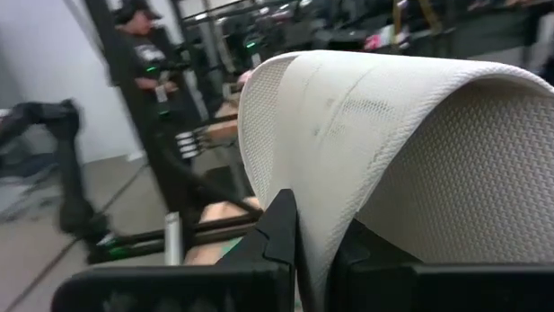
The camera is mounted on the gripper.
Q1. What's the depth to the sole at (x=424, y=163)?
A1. Roughly 5.0 inches.

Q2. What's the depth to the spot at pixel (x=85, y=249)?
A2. Roughly 29.3 inches.

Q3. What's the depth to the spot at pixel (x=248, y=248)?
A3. Roughly 2.5 inches.

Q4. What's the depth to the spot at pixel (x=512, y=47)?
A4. Roughly 161.9 inches.

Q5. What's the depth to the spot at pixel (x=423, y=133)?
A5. Roughly 4.9 inches.

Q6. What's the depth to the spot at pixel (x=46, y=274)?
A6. Roughly 81.1 inches.

